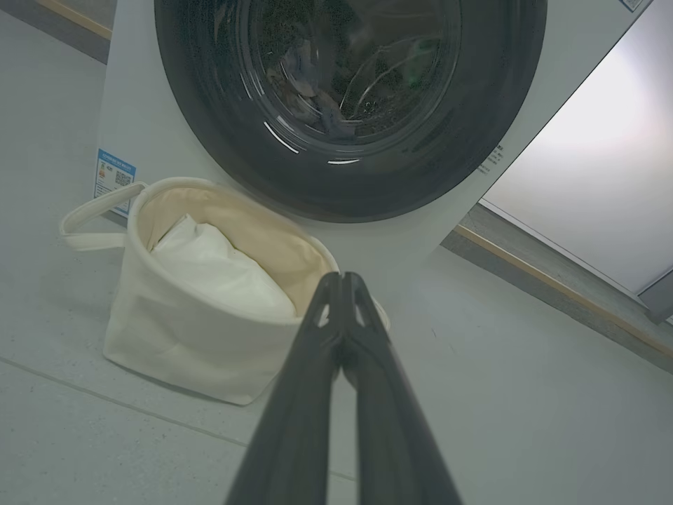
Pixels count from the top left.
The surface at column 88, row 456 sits 0.426 m from the camera.
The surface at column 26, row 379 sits 0.449 m from the camera.
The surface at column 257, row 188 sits 0.560 m from the camera.
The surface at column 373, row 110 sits 0.542 m from the camera.
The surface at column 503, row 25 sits 0.394 m from the camera.
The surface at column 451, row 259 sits 1.317 m from the camera.
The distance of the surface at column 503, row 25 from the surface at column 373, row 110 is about 0.211 m.
